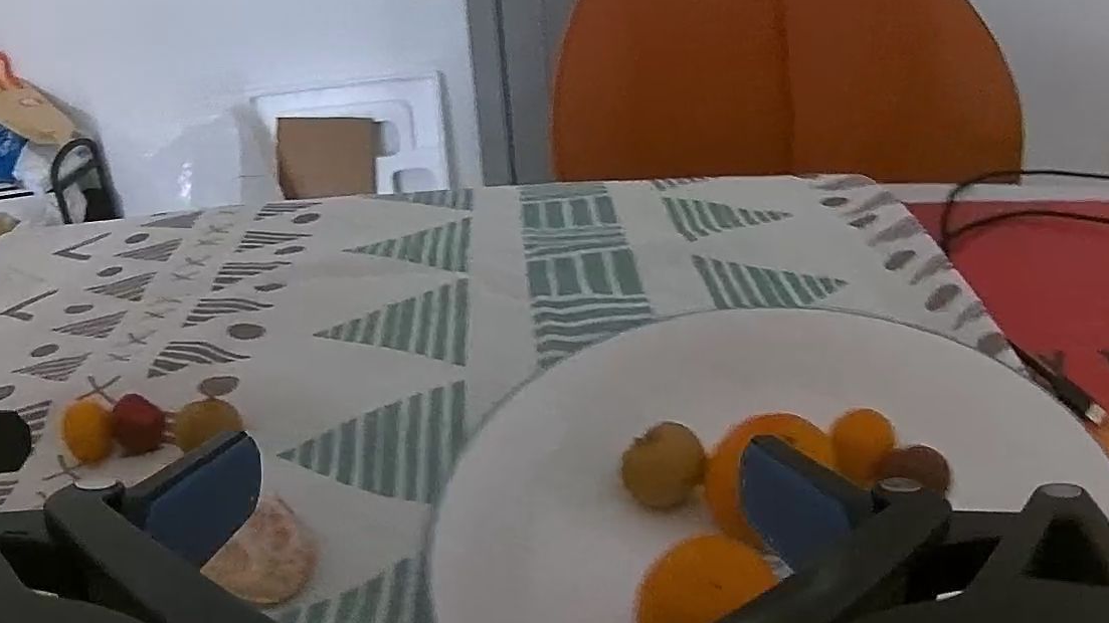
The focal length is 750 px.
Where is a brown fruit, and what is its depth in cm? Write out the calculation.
Pixel: (664, 464)
Edges: (629, 494), (701, 442)
Span in the image = √((701 - 629)² + (494 - 442)²) = 89 px
Real span ≈ 2.8 cm
Depth = focal length × real span / span in the image = 750 × 2.8 / 89 = 23.6 cm
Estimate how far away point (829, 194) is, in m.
0.435
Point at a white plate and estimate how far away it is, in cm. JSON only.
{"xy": [775, 358], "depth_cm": 25.4}
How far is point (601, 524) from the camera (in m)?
0.217
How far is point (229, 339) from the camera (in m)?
0.343
